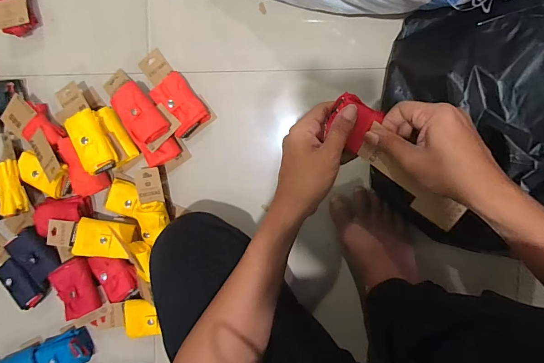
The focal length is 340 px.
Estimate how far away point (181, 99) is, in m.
0.565
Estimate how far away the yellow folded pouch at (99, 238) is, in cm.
58.7
